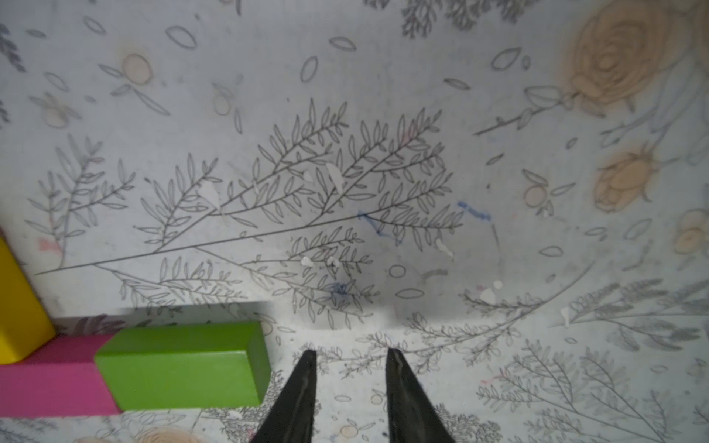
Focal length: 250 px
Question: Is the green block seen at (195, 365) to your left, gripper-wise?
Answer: yes

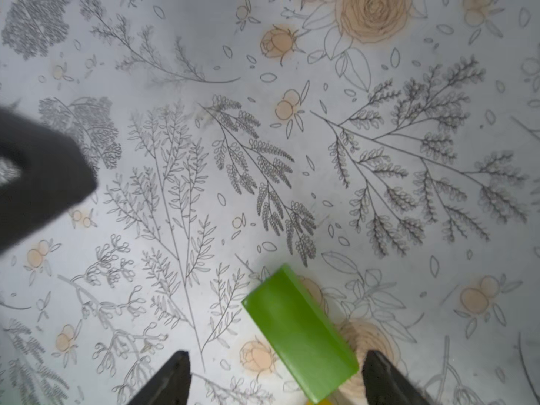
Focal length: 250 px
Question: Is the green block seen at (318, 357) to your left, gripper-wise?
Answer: no

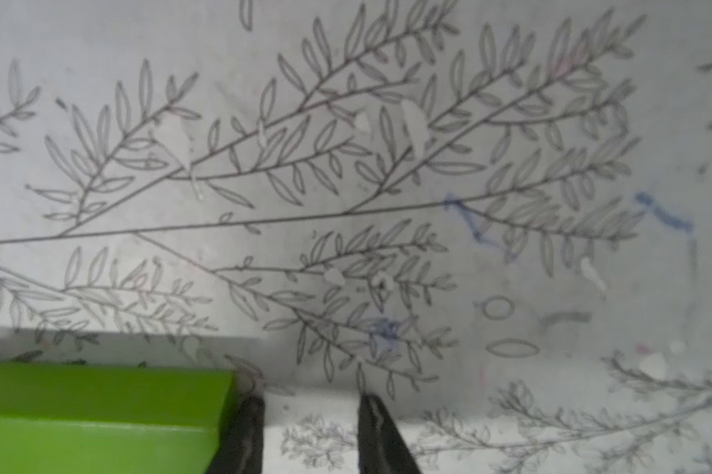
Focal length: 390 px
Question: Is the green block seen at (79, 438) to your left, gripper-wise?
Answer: yes

